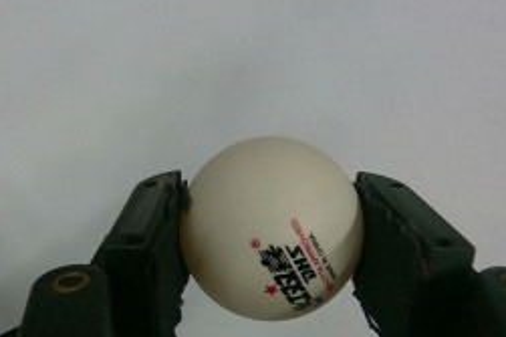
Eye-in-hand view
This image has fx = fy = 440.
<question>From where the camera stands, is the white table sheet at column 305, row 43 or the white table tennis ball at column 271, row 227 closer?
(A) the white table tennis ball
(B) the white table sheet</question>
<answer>(A)</answer>
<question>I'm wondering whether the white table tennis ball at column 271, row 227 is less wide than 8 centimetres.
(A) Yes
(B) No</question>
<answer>(A)</answer>
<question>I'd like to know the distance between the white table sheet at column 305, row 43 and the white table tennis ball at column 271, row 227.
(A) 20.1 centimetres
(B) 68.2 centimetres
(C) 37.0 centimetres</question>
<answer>(A)</answer>
